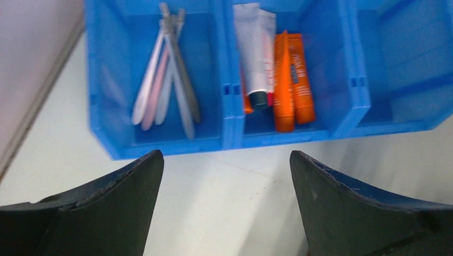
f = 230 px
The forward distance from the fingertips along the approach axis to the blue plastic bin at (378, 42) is 0.293m.
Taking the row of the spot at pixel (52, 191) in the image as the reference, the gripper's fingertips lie above it.
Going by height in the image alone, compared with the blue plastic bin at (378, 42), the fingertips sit lower.
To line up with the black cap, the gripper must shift right.
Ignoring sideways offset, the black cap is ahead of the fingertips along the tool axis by 0.150m.
